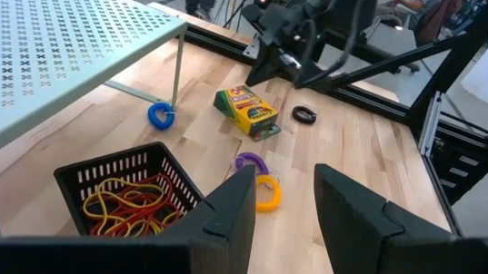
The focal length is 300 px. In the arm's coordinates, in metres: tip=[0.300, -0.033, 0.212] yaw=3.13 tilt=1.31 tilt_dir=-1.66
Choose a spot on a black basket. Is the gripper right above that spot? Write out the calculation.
Black basket: pixel (134, 164)
Spot straight below the gripper: below the image
Offset right in the image ≈ -0.104 m
Offset up in the image ≈ 0.171 m
Image right, in the arm's axes = (cos(yaw), sin(yaw)) = (cos(3.13), sin(3.13)) = (-1.000, 0.012)
Image up, in the arm's axes = (-sin(yaw), cos(yaw)) = (-0.012, -1.000)
Move = offset right · image right + offset up · image up = -0.104 · (-1.000, 0.012) + 0.171 · (-0.012, -1.000) = (0.102, -0.172) m
Goal = tip + move = (0.300, -0.033) + (0.102, -0.172) = (0.402, -0.205) m
Distance to move = √(0.102² + (-0.172)²) = 0.200 m
Lined up (within 0.02 m)? 0.200 ≥ 0.02, so no
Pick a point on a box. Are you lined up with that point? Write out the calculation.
Box: pixel (241, 105)
Spot straight below the gripper: below the image
Offset right in the image ≈ 0.014 m
Offset up in the image ≈ 0.352 m
Image right, in the arm's axes = (cos(yaw), sin(yaw)) = (cos(3.13), sin(3.13)) = (-1.000, 0.012)
Image up, in the arm's axes = (-sin(yaw), cos(yaw)) = (-0.012, -1.000)
Move = offset right · image right + offset up · image up = 0.014 · (-1.000, 0.012) + 0.352 · (-0.012, -1.000) = (-0.018, -0.352) m
Goal = tip + move = (0.300, -0.033) + (-0.018, -0.352) = (0.282, -0.385) m
Distance to move = √((-0.018)² + (-0.352)²) = 0.352 m
Lined up (within 0.02 m)? 0.352 ≥ 0.02, so no
